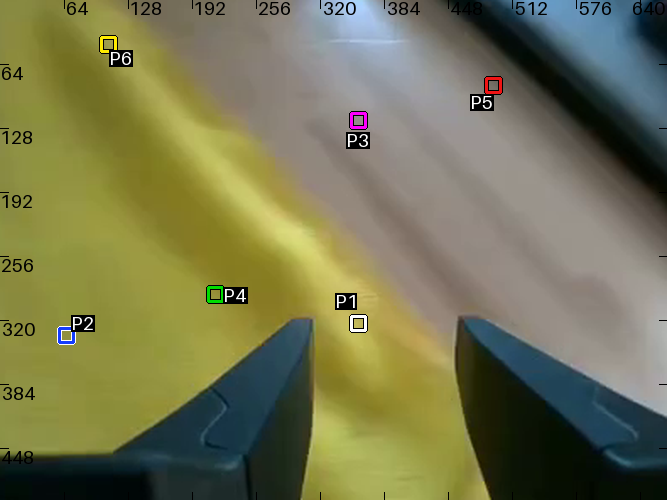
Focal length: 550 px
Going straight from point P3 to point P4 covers 12 cm.
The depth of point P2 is 16 cm.
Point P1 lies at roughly 19 cm from the camera.
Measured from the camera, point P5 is 31 cm away.
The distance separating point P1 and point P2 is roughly 9 cm.
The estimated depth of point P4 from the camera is 18 cm.
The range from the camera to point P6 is 24 cm.
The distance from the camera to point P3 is 26 cm.
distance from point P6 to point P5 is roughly 20 cm
